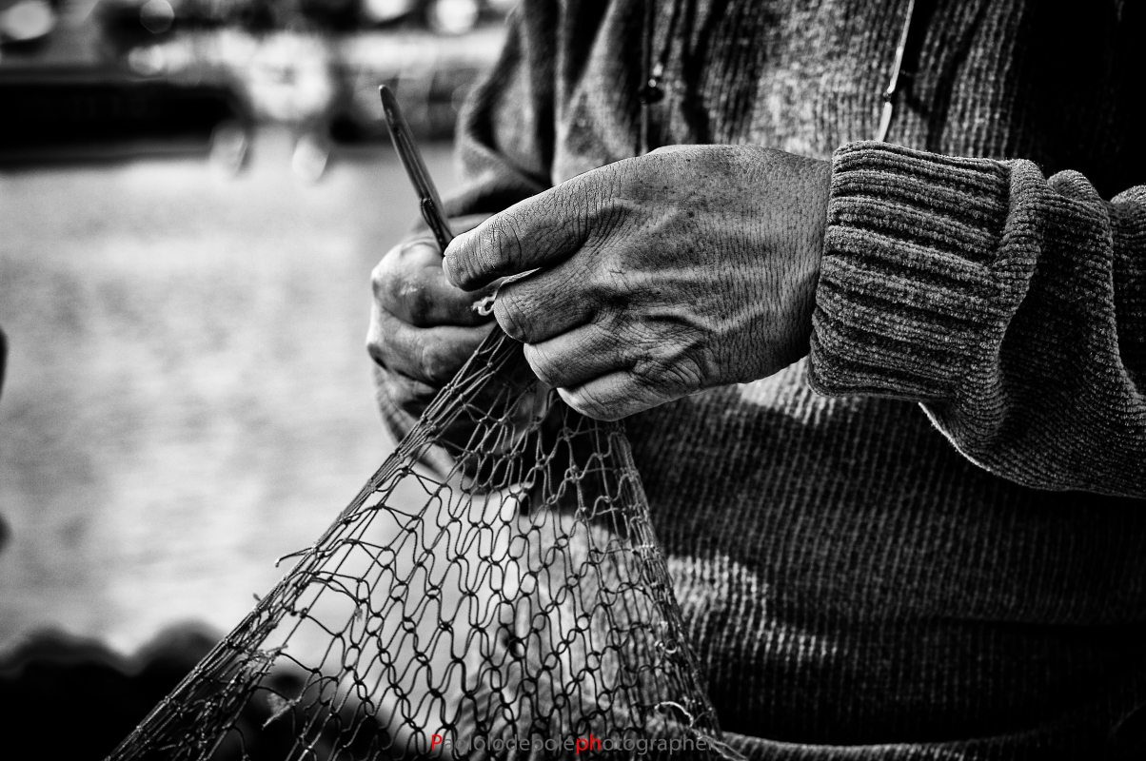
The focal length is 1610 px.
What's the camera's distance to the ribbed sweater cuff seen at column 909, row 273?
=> 55 centimetres
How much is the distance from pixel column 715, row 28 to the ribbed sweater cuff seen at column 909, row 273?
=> 23 centimetres
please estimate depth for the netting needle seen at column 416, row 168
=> 64 centimetres
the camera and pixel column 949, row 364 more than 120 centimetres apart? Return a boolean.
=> false
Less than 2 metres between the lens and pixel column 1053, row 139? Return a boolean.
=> true
